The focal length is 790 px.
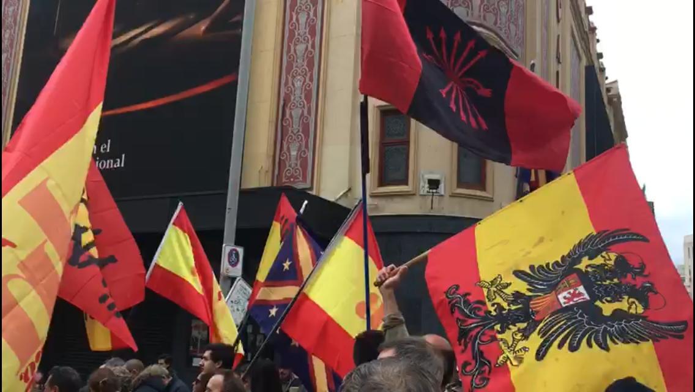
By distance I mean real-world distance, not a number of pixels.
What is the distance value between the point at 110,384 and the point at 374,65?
9.40 ft

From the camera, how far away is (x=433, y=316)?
12.6 m

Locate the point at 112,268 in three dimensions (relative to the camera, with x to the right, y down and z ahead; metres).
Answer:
(-1.88, 0.58, 6.36)

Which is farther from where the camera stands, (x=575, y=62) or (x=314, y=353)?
(x=575, y=62)

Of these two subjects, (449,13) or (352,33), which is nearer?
(449,13)

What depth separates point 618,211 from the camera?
4000mm

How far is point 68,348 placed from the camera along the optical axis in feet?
54.0

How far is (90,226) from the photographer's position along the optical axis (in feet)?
20.1

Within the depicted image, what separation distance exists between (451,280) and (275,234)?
4559 mm

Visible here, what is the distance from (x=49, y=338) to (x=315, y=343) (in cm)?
1265

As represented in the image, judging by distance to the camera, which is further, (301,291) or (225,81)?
(225,81)

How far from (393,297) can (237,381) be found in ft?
3.76

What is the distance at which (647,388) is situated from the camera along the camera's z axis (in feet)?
9.41

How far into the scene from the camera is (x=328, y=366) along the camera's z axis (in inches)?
254

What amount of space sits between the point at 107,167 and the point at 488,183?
24.1 ft

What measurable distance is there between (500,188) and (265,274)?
21.6 feet

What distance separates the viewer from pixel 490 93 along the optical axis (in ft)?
18.2

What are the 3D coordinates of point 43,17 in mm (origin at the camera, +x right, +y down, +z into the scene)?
(-6703, -3936, 17500)

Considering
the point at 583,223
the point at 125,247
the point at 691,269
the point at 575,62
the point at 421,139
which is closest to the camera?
the point at 691,269

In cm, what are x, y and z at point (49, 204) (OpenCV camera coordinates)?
(-140, 4, 372)

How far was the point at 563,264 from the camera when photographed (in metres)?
3.96

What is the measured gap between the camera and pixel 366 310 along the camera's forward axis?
562 cm

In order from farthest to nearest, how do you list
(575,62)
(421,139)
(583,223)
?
(575,62) > (421,139) > (583,223)
